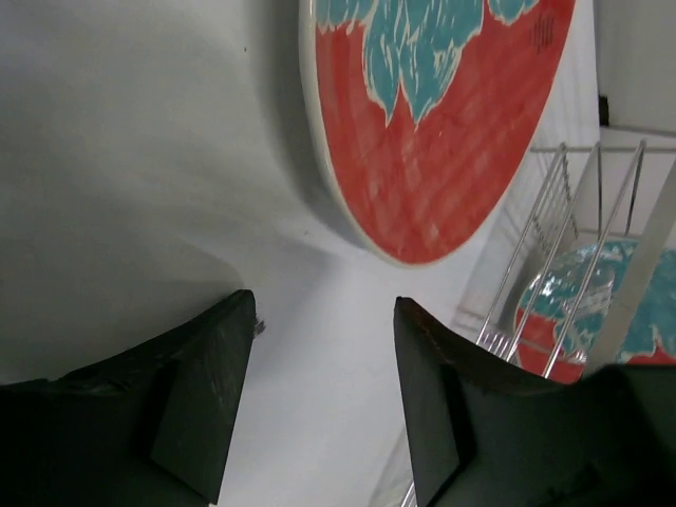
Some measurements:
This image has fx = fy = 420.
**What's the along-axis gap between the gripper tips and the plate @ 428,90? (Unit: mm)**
roughly 90 millimeters

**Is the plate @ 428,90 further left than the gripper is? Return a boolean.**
false

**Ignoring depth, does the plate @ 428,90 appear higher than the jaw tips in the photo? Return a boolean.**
true

